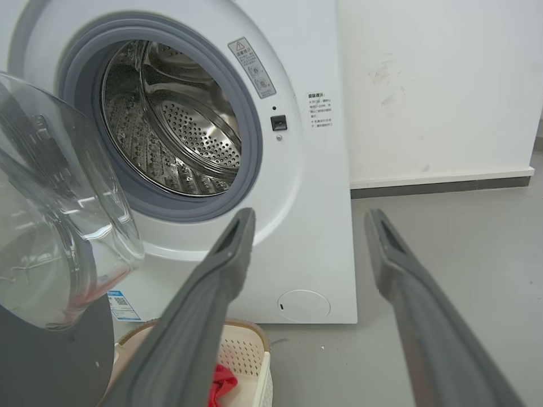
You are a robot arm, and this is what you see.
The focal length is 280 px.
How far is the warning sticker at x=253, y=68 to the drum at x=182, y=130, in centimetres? Approximately 55.5 centimetres.
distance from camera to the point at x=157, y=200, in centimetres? Approximately 57.8 centimetres.
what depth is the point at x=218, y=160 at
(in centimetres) Approximately 92.3 centimetres.
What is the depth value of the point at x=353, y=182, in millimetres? Approximately 1068 millimetres.
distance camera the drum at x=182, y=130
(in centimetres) Approximately 88.6 centimetres.
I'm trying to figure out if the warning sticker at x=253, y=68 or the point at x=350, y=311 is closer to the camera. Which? The warning sticker at x=253, y=68.
